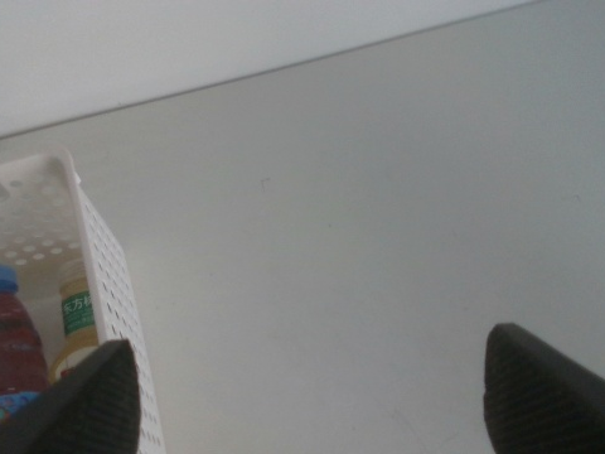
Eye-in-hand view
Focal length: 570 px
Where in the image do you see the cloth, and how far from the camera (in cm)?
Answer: no cloth visible
